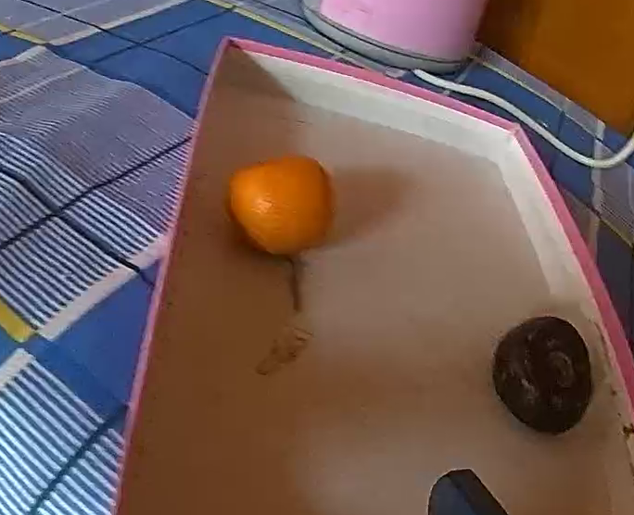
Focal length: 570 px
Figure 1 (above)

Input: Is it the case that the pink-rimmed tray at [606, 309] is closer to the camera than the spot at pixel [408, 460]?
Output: No.
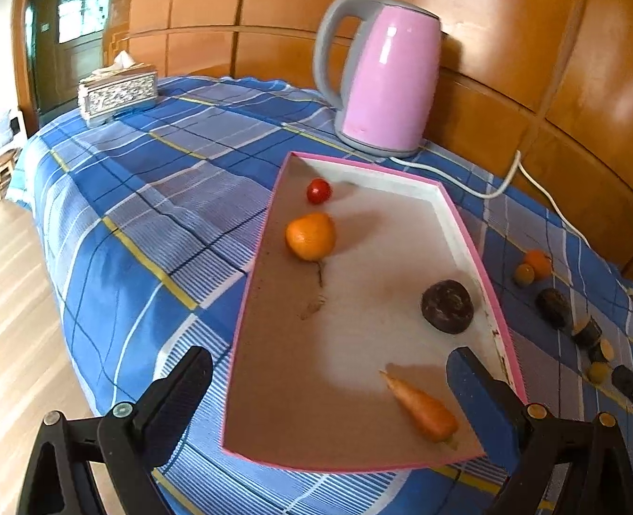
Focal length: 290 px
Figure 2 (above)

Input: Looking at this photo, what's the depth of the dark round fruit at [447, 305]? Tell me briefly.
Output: The depth is 0.199 m.
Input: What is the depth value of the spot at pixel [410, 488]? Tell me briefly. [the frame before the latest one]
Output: Close to 0.172 m.
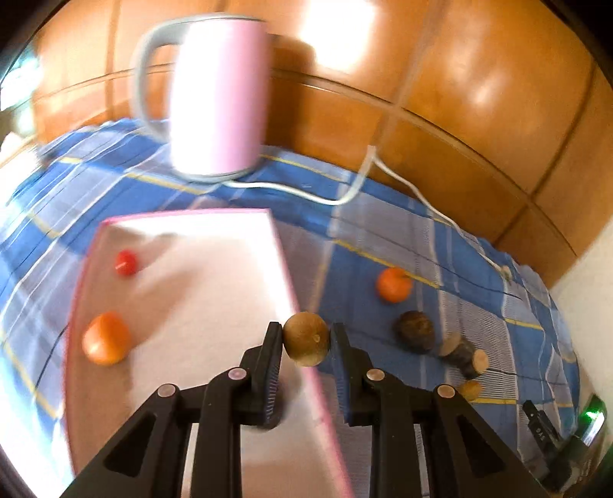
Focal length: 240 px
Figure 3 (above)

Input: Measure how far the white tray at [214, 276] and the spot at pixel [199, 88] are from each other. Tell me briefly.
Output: It comes to 0.228 m.
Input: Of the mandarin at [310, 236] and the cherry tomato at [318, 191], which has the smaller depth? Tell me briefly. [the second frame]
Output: Looks like the mandarin.
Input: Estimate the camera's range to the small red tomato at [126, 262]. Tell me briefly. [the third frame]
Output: That's 0.173 m.
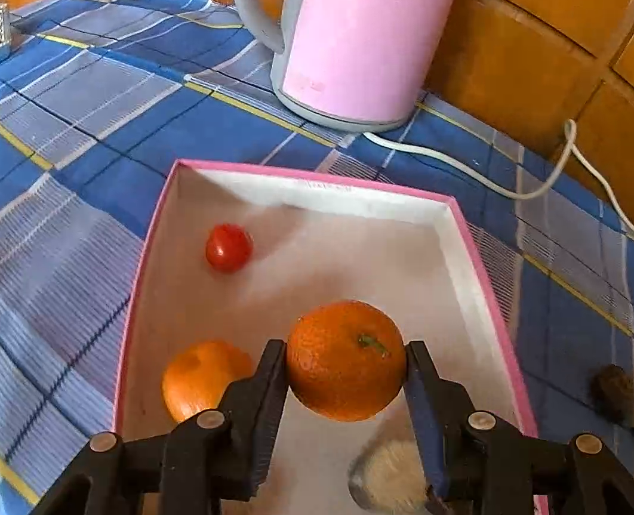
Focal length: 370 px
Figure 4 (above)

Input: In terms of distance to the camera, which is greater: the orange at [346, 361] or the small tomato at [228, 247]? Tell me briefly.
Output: the small tomato
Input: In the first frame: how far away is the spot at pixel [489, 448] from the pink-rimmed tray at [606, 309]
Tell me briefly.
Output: Approximately 0.093 m.
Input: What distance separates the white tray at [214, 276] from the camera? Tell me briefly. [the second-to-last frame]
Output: Close to 0.212 m.
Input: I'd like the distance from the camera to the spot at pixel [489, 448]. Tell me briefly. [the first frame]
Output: Depth: 0.194 m.
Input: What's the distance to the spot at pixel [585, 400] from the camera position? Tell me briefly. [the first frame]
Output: Depth: 0.200 m.
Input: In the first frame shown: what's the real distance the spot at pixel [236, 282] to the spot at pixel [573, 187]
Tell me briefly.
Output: It comes to 0.285 m.
